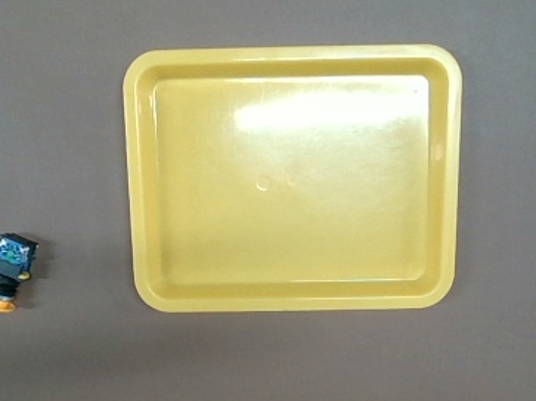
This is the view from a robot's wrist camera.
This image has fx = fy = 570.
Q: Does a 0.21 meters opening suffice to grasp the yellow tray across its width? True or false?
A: False.
